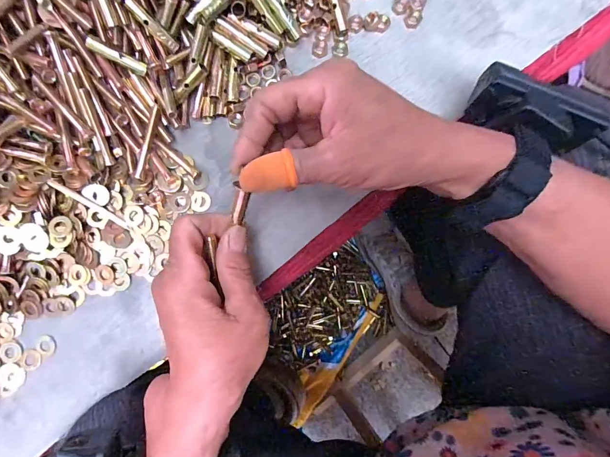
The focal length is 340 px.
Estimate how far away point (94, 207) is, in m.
0.266
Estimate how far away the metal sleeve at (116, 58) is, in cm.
25.3
